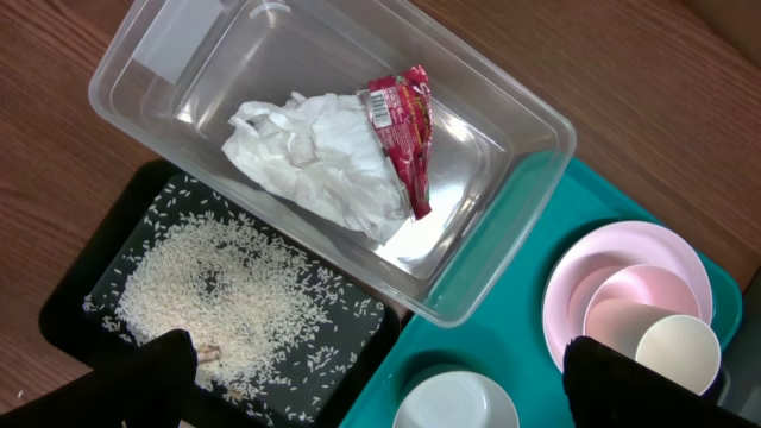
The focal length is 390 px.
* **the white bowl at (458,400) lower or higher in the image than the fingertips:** lower
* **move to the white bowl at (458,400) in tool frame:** 8 cm to the right, 27 cm down, 20 cm forward
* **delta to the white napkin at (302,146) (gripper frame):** 7 cm to the left, 2 cm down, 26 cm forward
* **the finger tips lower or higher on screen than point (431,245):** lower
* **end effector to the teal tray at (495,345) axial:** 23 cm
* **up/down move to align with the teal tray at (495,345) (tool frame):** 23 cm down
